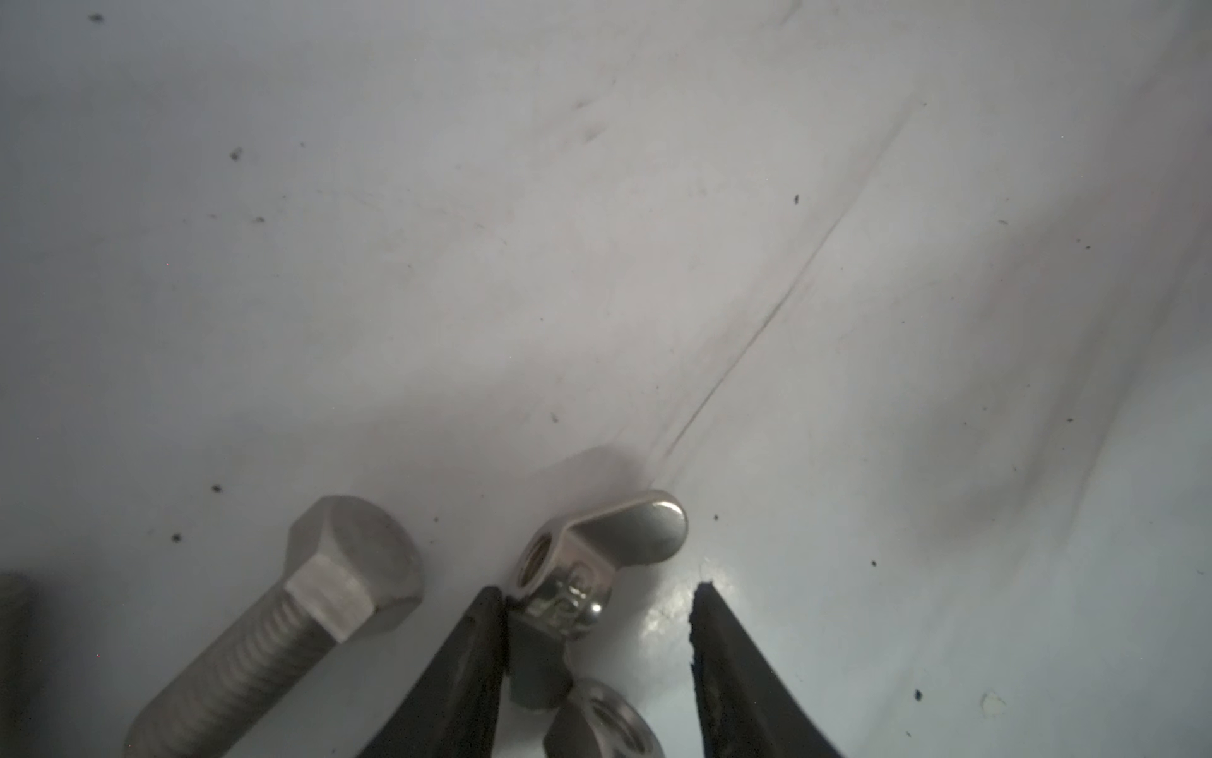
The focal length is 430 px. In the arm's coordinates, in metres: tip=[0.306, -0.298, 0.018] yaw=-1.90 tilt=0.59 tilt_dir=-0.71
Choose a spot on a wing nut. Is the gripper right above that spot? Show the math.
Wing nut: pixel (591, 551)
Going straight down, the gripper lands at: (596, 614)
Offset right in the picture ≈ -0.002 m
Offset up in the picture ≈ 0.014 m
Picture right, in the arm's axes = (cos(yaw), sin(yaw)) = (cos(-1.90), sin(-1.90)) = (-0.323, -0.946)
Picture up, in the arm's axes = (-sin(yaw), cos(yaw)) = (0.946, -0.323)
Move = offset right · picture right + offset up · picture up = -0.002 · (-0.323, -0.946) + 0.014 · (0.946, -0.323) = (0.014, -0.003) m
New position = tip + move = (0.306, -0.298) + (0.014, -0.003) = (0.320, -0.301) m
Length of the move = √(0.014² + (-0.003)²) = 0.014 m
Lined up (within 0.02 m)? 0.014 < 0.02, so yes
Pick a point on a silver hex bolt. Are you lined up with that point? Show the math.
Silver hex bolt: pixel (281, 630)
Going straight down, the gripper lands at: (596, 614)
Offset right in the picture ≈ -0.059 m
Offset up in the picture ≈ 0.007 m, after correcting for the viewing angle (in raw pixels, the point is below the landing spot)
Picture right, in the arm's axes = (cos(yaw), sin(yaw)) = (cos(-1.90), sin(-1.90)) = (-0.323, -0.946)
Picture up, in the arm's axes = (-sin(yaw), cos(yaw)) = (0.946, -0.323)
Move = offset right · picture right + offset up · picture up = -0.059 · (-0.323, -0.946) + 0.007 · (0.946, -0.323) = (0.026, 0.054) m
New position = tip + move = (0.306, -0.298) + (0.026, 0.054) = (0.332, -0.244) m
Length of the move = √(0.026² + 0.054²) = 0.060 m
Lined up (within 0.02 m)? 0.060 ≥ 0.02, so no
